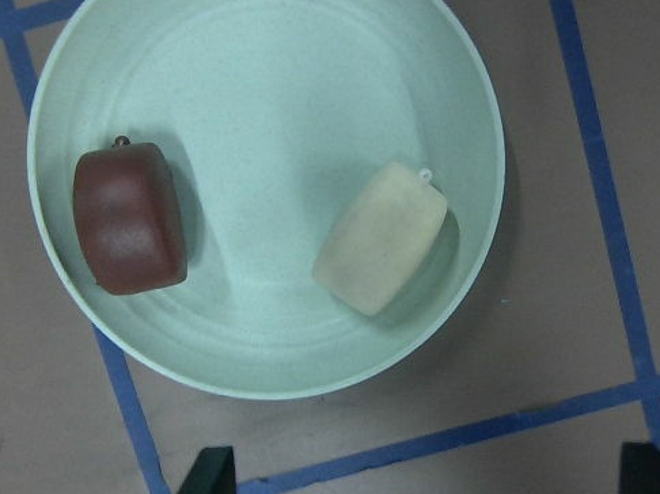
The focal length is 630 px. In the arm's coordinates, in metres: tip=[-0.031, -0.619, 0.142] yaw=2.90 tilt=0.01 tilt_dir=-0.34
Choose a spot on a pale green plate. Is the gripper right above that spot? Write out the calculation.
Pale green plate: at (281, 56)
Where the gripper would land: (404, 338)
Offset right in the picture ≈ -0.053 m
Offset up in the picture ≈ 0.125 m
Picture right, in the arm's axes = (cos(yaw), sin(yaw)) = (cos(2.90), sin(2.90)) = (-0.971, 0.239)
Picture up, in the arm's axes = (-sin(yaw), cos(yaw)) = (-0.239, -0.971)
Move = offset right × picture right + offset up × picture up = -0.053 × (-0.971, 0.239) + 0.125 × (-0.239, -0.971) = (0.022, -0.134) m
Target = tip + move = (-0.031, -0.619) + (0.022, -0.134) = (-0.009, -0.753) m
Length of the move = √(0.022² + (-0.134)²) = 0.136 m
Lined up (within 0.02 m)? 0.136 ≥ 0.02, so no
